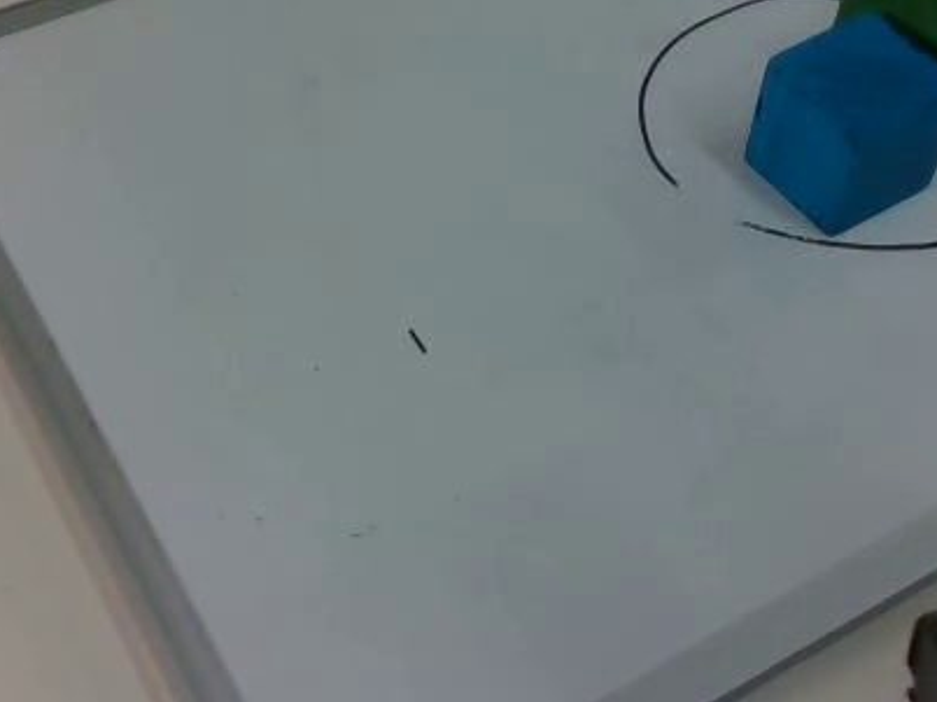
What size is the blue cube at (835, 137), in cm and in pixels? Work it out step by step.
True span ≈ 6.6 cm
Edge pixels: (785, 194), (918, 47)
Span in the image = √((918 − 785)² + (194 − 47)²) = 198 px
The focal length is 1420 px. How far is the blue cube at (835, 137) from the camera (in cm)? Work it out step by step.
Distance = focal length × true span ÷ span in the image = 1420 × 6.6 ÷ 198 = 47.3 cm
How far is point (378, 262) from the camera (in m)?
0.505
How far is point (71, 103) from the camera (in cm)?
55.8
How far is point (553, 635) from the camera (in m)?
0.412
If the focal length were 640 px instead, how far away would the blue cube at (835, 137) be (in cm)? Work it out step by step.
Distance = focal length × true span ÷ span in the image = 640 × 6.6 ÷ 198 = 21.3 cm
